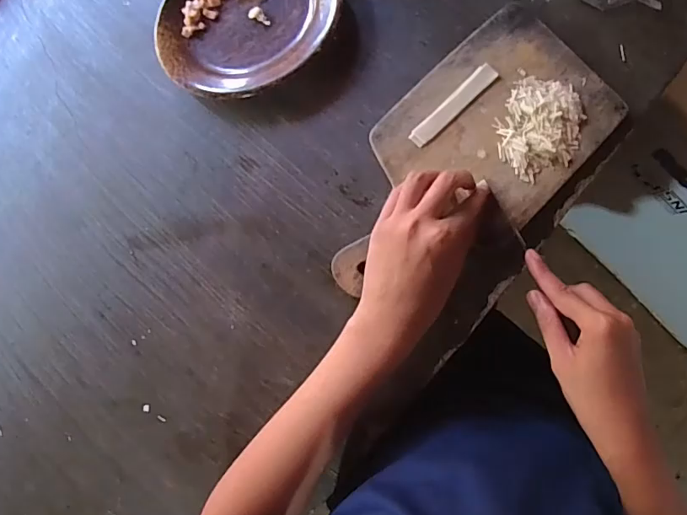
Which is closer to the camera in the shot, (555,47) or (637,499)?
(637,499)

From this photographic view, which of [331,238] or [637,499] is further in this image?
[331,238]

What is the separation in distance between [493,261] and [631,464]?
22.4cm

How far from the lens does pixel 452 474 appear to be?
0.366 metres

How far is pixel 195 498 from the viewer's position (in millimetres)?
501

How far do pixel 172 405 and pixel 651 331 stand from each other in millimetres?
1381

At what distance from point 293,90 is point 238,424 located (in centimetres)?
33.3

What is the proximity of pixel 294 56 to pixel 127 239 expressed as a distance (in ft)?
0.814

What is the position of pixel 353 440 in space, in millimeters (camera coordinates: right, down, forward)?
(8, 175, 475)

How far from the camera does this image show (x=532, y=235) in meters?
0.460

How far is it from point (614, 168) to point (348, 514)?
2.413 feet

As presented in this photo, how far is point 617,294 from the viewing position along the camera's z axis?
1.372 meters

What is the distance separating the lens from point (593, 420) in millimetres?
345

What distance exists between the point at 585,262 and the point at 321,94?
1182mm

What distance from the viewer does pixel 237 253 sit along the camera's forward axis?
0.495 m

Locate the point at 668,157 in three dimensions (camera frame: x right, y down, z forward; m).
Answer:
(0.465, -0.159, 0.638)

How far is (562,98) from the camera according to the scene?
0.441 m

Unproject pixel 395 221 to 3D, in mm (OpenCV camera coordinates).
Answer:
(42, -29, 416)

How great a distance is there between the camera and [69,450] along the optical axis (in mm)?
521

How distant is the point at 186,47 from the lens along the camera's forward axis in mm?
497
